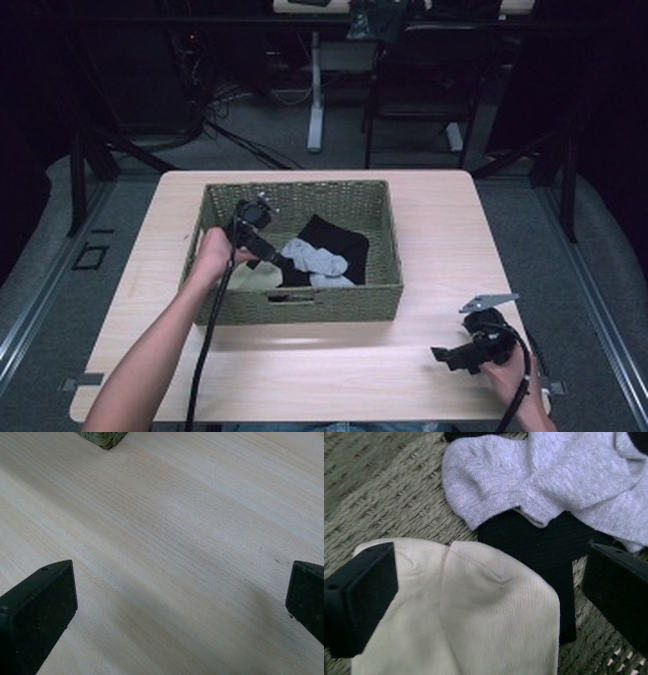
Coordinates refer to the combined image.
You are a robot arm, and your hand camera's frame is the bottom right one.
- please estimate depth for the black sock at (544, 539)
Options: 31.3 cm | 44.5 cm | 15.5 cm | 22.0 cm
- 15.5 cm
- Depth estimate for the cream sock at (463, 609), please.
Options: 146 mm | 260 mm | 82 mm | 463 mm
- 146 mm
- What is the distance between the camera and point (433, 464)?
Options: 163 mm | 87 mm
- 163 mm
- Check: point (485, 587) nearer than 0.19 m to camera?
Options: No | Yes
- Yes
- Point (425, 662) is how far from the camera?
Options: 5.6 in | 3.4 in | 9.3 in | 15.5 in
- 5.6 in
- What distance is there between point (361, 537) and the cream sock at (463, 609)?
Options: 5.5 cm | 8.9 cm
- 8.9 cm
